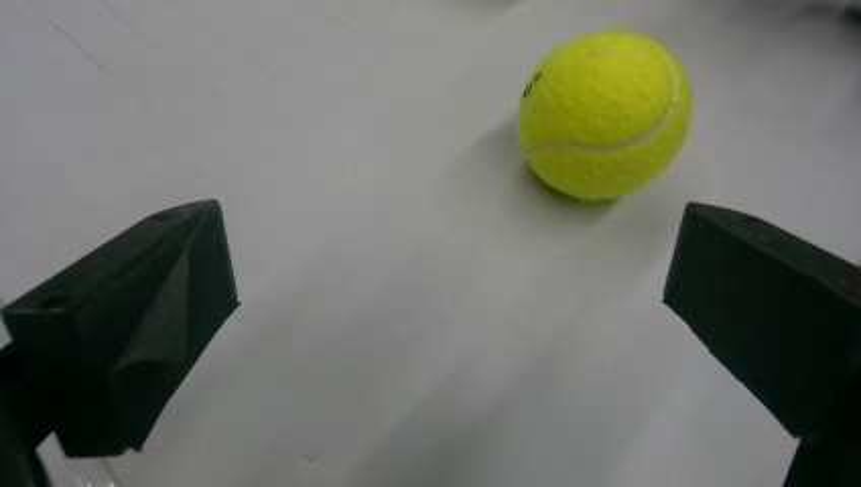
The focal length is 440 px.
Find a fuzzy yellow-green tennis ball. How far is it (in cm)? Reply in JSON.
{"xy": [606, 102], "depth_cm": 15.4}
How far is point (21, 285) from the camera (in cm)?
16.4
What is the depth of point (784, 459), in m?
0.141
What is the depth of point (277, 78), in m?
0.240
